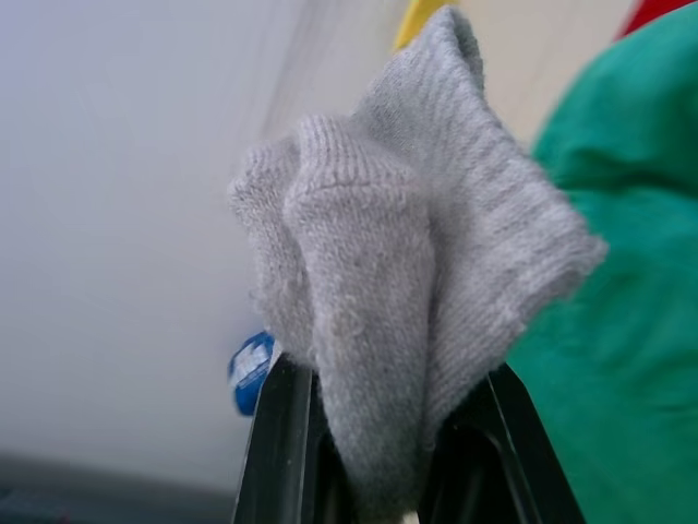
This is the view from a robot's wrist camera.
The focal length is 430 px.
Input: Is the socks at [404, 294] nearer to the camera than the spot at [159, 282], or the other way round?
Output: The socks at [404, 294].
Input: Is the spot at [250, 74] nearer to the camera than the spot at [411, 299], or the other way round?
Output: The spot at [411, 299].
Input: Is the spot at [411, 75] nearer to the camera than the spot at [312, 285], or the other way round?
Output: The spot at [312, 285].
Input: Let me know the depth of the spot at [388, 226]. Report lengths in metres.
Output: 0.061 m.
